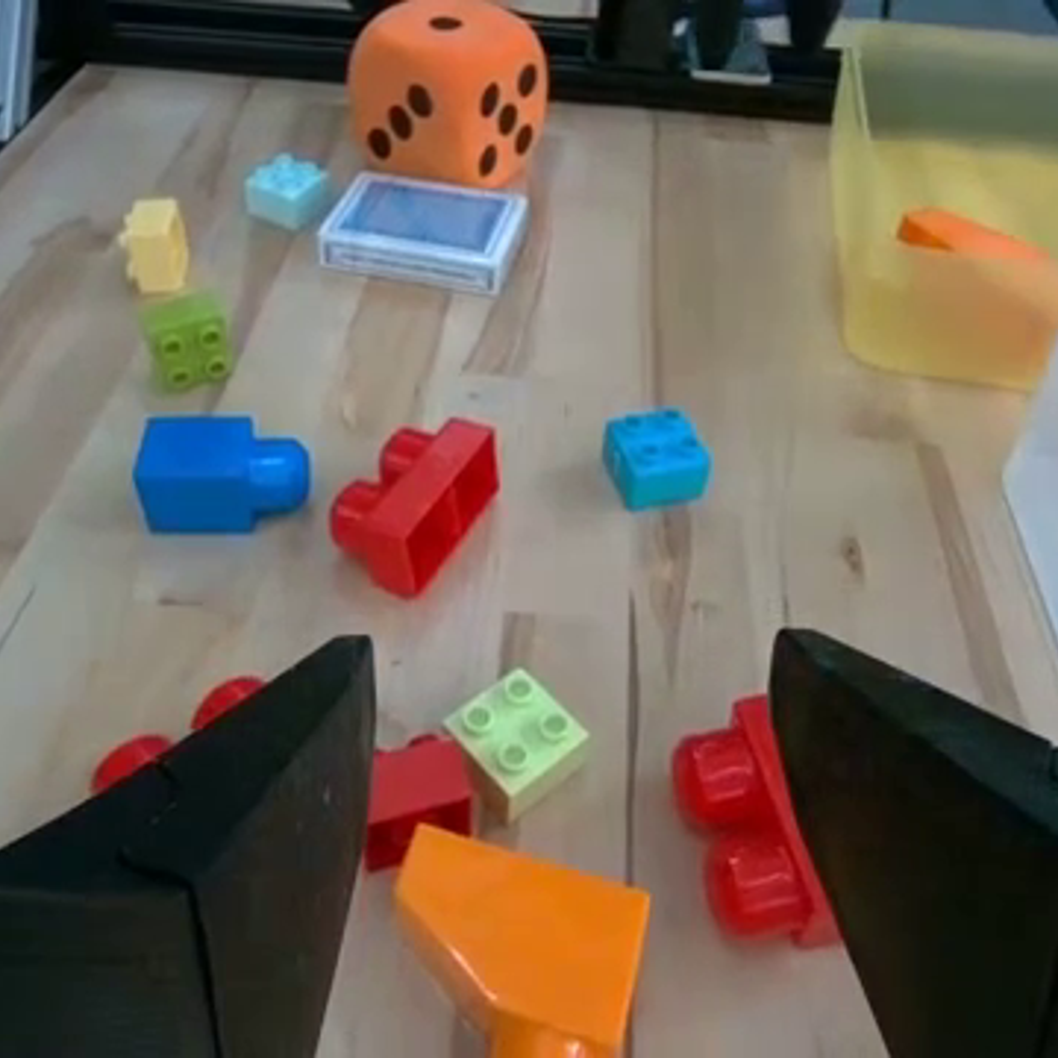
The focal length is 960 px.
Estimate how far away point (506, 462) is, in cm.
38.8
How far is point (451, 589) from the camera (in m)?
0.34
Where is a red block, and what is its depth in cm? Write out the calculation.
Pixel: (407, 512)
Opposite edges: (362, 562), (484, 426)
Apparent size = sqrt((484 - 362)**2 + (562 - 426)**2) = 183 px
Actual size ~ 6.7 cm
Depth = focal length * actual size / apparent size = 960 * 6.7 / 183 = 35.1 cm
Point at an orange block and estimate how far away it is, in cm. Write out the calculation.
Pixel: (524, 930)
Opposite edges: (404, 924), (632, 993)
Apparent size = sqrt((632 - 404)**2 + (993 - 924)**2) = 238 px
Actual size ~ 5.8 cm
Depth = focal length * actual size / apparent size = 960 * 5.8 / 238 = 23.4 cm
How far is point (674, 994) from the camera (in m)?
0.25
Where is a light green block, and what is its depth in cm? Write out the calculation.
Pixel: (518, 733)
Opposite edges: (479, 696), (551, 785)
Apparent size = sqrt((551 - 479)**2 + (785 - 696)**2) = 114 px
Actual size ~ 3.4 cm
Depth = focal length * actual size / apparent size = 960 * 3.4 / 114 = 28.6 cm
